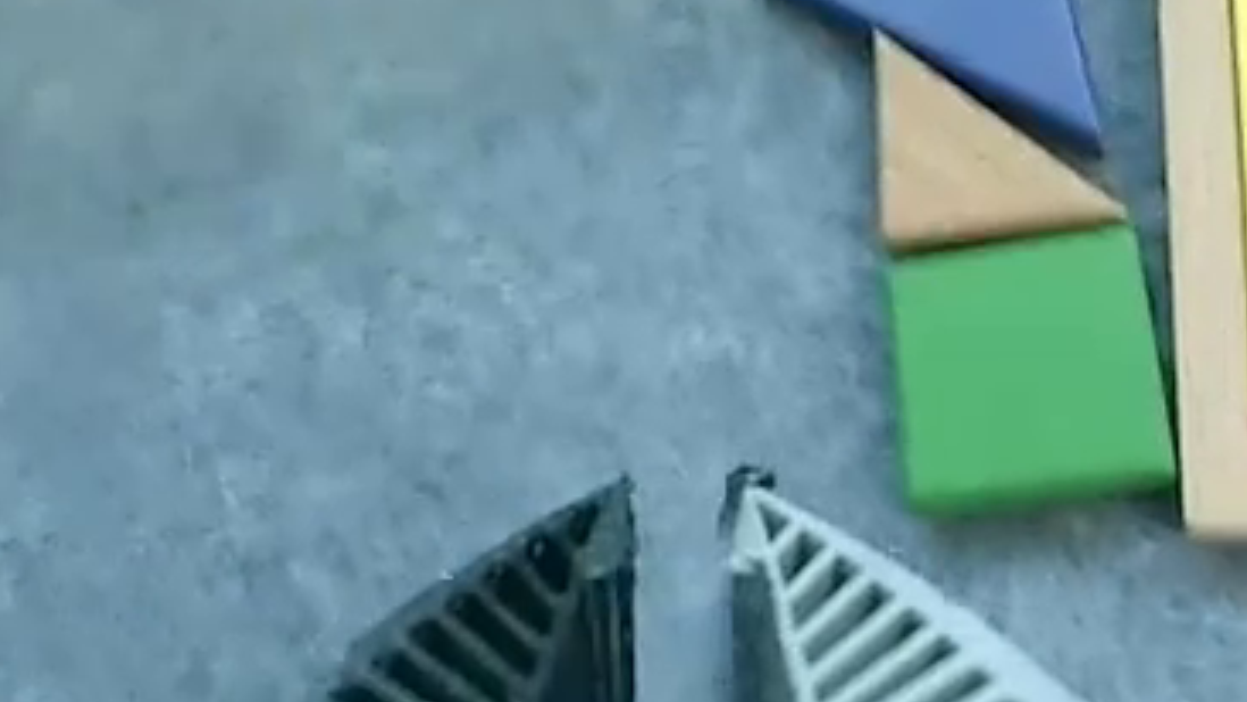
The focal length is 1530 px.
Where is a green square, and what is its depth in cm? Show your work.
Position in the image: (1023, 345)
Edges: (1008, 244), (1045, 504)
Size in the image = √((1045 − 1008)² + (504 − 244)²) = 263 px
Physical size ≈ 3.6 cm
Depth = focal length × physical size ÷ size in the image = 1530 × 3.6 ÷ 263 = 20.9 cm
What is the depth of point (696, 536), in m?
0.22
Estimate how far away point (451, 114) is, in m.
0.26
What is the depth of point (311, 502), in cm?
24.0
